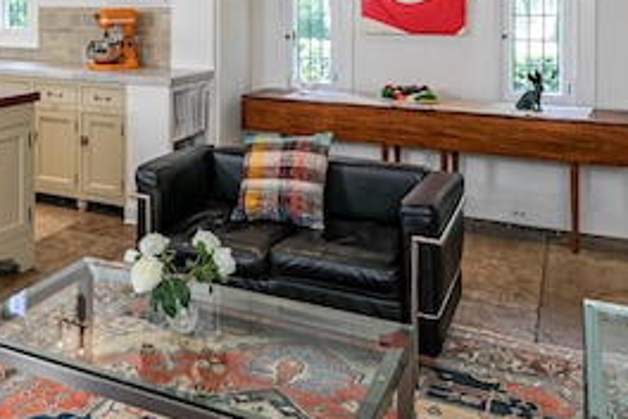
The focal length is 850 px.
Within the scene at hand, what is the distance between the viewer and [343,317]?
9.59 ft

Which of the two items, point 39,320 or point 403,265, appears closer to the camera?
point 39,320

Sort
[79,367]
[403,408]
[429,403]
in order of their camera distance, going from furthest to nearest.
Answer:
[429,403] → [403,408] → [79,367]

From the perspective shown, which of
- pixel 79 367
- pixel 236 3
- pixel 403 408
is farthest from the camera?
pixel 236 3

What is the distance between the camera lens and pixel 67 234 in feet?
17.9

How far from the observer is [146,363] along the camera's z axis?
2491mm

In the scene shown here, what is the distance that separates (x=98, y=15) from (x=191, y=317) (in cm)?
421

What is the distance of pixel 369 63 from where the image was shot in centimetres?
638

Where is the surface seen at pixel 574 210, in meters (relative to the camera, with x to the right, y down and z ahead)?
(1.55, 0.00, 5.62)

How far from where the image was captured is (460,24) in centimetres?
609

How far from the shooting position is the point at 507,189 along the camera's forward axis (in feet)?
20.4

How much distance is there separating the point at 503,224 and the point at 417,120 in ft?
3.40

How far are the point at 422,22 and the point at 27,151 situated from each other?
3013 millimetres

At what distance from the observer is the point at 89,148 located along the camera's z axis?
19.5 ft

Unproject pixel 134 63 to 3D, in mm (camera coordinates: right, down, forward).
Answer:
(-1346, -1099, 6250)

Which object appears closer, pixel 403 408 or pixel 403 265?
pixel 403 408

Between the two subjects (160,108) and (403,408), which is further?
(160,108)

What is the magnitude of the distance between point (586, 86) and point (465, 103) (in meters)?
0.74

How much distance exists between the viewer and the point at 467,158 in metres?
6.27

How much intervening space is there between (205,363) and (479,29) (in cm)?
418

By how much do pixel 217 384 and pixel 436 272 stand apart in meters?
1.36

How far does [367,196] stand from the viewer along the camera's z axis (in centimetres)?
423

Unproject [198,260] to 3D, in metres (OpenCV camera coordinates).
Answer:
(-0.40, 0.17, 2.90)
